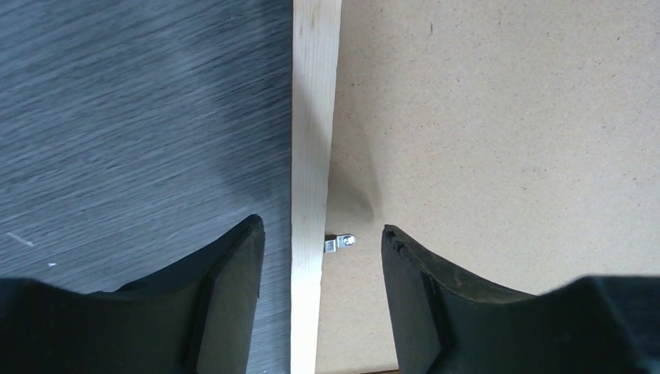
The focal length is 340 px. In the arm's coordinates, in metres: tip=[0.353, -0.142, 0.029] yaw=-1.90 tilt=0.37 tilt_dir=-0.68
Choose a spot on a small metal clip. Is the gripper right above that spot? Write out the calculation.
Small metal clip: pixel (338, 241)
Going straight down, the gripper lands at: (319, 212)
Gap right in the picture: about 0.010 m
Gap up in the picture: about -0.022 m
Picture right, in the arm's axes = (cos(yaw), sin(yaw)) = (cos(-1.90), sin(-1.90)) = (-0.323, -0.946)
Picture up, in the arm's axes = (-sin(yaw), cos(yaw)) = (0.946, -0.323)
Move = gap right * picture right + gap up * picture up = 0.010 * (-0.323, -0.946) + (-0.022) * (0.946, -0.323) = (-0.024, -0.002) m
New position = tip + move = (0.353, -0.142) + (-0.024, -0.002) = (0.329, -0.144) m
Distance to move = sqrt((-0.024)^2 + (-0.002)^2) = 0.024 m
Lined up (within 0.02 m)? 0.024 >= 0.02, so no
